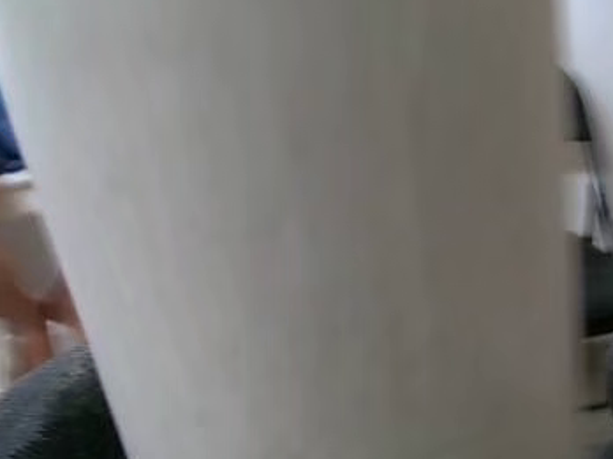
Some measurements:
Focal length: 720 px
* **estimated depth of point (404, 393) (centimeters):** 5.9
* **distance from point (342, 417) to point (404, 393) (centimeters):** 0.6
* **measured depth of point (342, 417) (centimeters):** 5.9
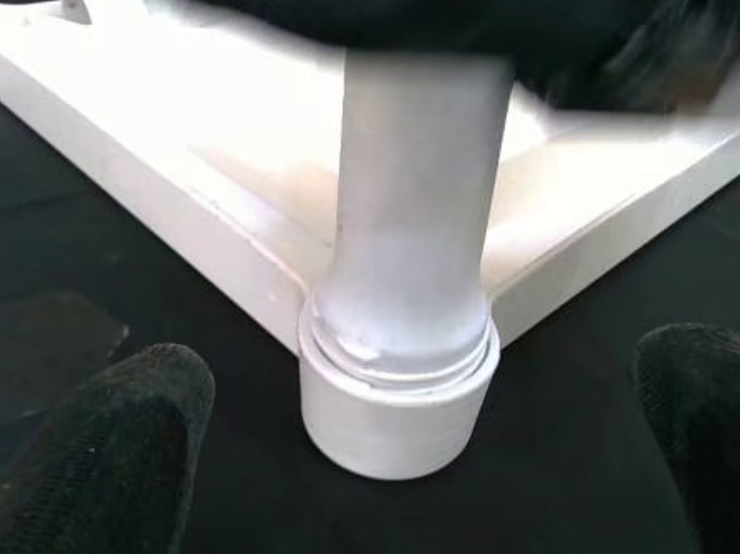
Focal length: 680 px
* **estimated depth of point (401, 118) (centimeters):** 11.7
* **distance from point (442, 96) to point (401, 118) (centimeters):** 0.8
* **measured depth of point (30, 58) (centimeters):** 30.3
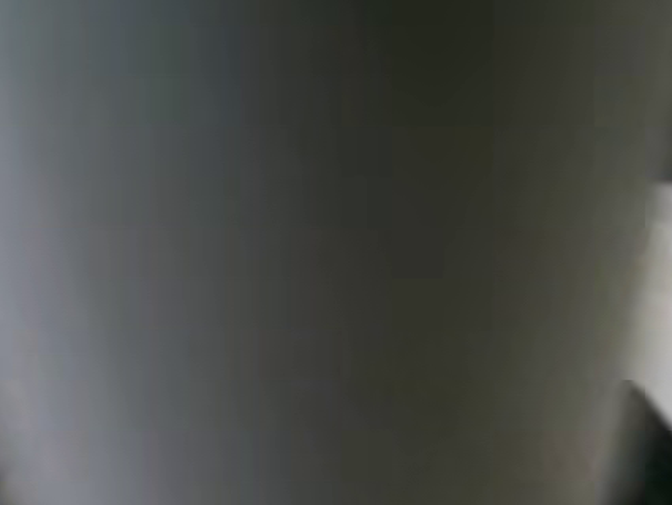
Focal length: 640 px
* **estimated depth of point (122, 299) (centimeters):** 5.4
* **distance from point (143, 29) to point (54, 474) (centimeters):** 4.5
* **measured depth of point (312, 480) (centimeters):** 5.9
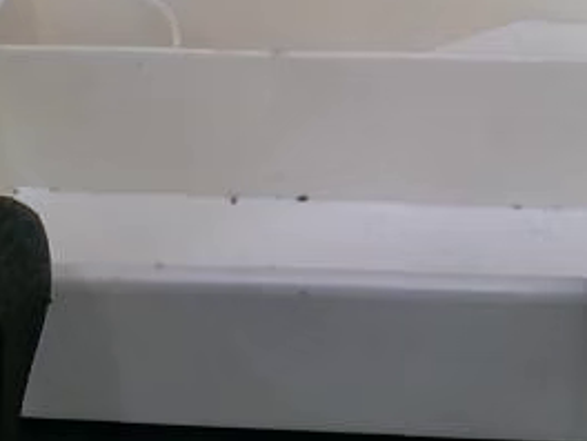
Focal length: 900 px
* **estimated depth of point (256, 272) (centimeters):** 10.6
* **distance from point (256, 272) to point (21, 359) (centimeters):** 2.9
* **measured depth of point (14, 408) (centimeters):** 8.6
